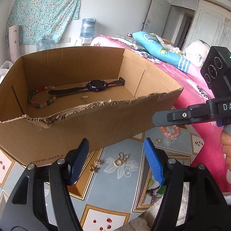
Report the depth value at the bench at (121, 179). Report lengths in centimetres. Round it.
15 cm
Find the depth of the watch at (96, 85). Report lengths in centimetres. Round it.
29 cm
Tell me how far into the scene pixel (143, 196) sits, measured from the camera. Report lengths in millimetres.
136 mm
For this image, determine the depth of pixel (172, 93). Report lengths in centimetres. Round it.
16 cm
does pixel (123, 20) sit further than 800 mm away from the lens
yes
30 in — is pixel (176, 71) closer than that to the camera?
yes
